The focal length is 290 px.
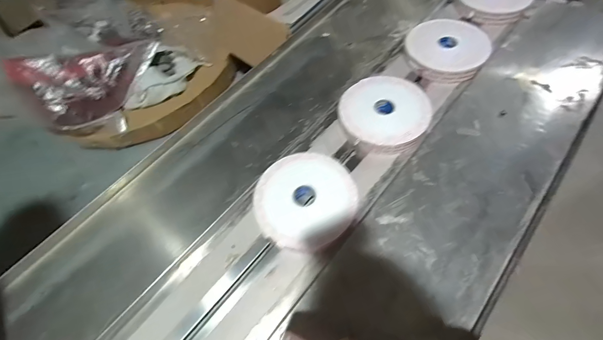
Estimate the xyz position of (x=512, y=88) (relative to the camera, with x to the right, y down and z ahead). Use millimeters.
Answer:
(429, -166, 586)

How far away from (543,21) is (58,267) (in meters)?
1.099

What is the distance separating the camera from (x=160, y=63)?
934mm

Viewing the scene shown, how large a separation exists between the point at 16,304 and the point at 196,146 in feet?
1.234

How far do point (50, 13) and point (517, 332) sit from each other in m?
2.114

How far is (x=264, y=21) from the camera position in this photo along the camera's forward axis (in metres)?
0.667

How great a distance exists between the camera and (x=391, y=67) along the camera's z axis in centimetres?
69.9

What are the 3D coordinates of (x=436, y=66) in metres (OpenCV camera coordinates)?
(0.302, -0.232, 0.643)

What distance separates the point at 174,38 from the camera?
3.326 ft

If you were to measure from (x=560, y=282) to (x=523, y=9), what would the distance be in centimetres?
103.7

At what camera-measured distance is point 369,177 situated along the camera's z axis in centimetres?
55.5

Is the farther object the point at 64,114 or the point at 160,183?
the point at 64,114

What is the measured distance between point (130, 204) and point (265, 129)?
30.1 cm

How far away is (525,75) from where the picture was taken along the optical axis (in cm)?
60.9

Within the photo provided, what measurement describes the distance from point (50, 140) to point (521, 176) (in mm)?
1328

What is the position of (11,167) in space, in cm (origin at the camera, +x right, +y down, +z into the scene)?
(-88.7, -0.6, 88.2)

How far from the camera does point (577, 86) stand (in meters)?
0.576

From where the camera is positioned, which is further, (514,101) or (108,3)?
(108,3)

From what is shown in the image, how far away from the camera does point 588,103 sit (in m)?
0.547

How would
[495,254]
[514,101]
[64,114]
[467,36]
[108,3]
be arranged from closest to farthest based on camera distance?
[495,254], [514,101], [467,36], [64,114], [108,3]

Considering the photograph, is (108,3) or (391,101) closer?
(391,101)

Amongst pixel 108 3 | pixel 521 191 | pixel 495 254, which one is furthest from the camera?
pixel 108 3

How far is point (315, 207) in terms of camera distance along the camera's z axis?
51.3cm
